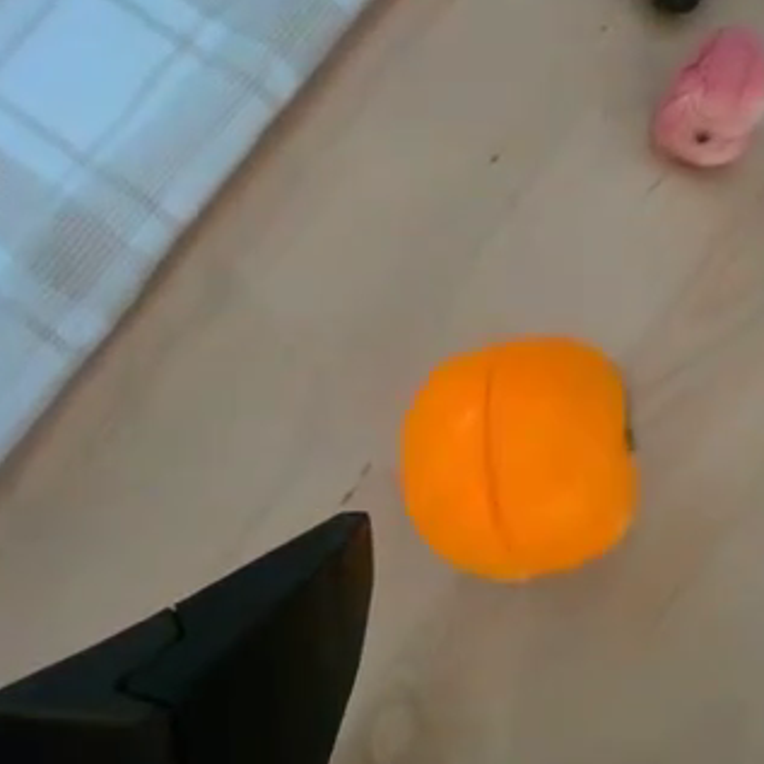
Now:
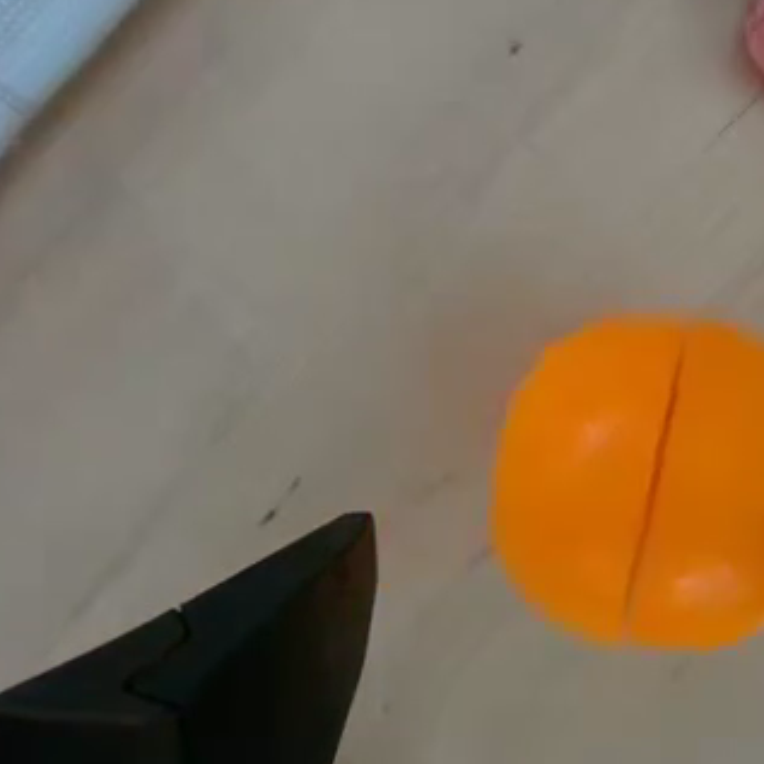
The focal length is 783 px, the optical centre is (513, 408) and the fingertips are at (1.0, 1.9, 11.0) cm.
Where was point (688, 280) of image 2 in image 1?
[635, 301]
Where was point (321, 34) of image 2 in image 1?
[366, 163]
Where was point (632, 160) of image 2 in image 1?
[584, 223]
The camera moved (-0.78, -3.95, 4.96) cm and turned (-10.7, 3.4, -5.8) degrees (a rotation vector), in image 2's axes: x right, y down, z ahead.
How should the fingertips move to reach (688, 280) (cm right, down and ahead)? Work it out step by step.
Same point in image 1: (635, 301)
Lens distortion: small
Corrected for the turn = (635, 301) rotated by (10.7, -3.4, 5.8) degrees = (610, 159)
Parallax in y = 159 - 280 = -121 px
Pixels from centre = 159 - 408 = -249 px
Depth = (focal length * move down - pixels from centre * move ahead) / parallax = (783 * (-3.95) - (-249) * 4.96) / (-121) = (-3092.85 - (-1235.04)) / (-121) = -1857.81 / (-121) = 15.4 cm
Right of the camera = (x - centre x) * depth / focal length = (688 - 513) * 15.4 / 783 = 3.4 cm
Down from the camera = (y - centre y) * depth / focal length = (280 - 408) * 15.4 / 783 = -2.5 cm
Offset = (right, down, depth) - fingertips = (3.4, -2.5, 15.4) - (1.0, 1.9, 11.0) = (2.4, -4.4, 4.4) cm
Between the fingers? no
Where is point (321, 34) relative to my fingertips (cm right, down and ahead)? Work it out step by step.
Same point in image 1: (366, 163)
Lens distortion: small
Corrected for the turn = (366, 163) rotated by (10.7, -3.4, 5.8) degrees = (339, -32)
Parallax in y = -32 - 34 = -66 px
Pixels from centre = -32 - 408 = -440 px
Depth = (focal length * move down - pixels from centre * move ahead) / parallax = (783 * (-3.95) - (-440) * 4.96) / (-66) = (-3092.85 - (-2182.4)) / (-66) = -910.45 / (-66) = 13.8 cm
Right of the camera = (x - centre x) * depth / focal length = (321 - 513) * 13.8 / 783 = -3.4 cm
Down from the camera = (y - centre y) * depth / focal length = (34 - 408) * 13.8 / 783 = -6.6 cm
Offset = (right, down, depth) - fingertips = (-3.4, -6.6, 13.8) - (1.0, 1.9, 11.0) = (-4.4, -8.5, 2.8) cm
Between the fingers? no
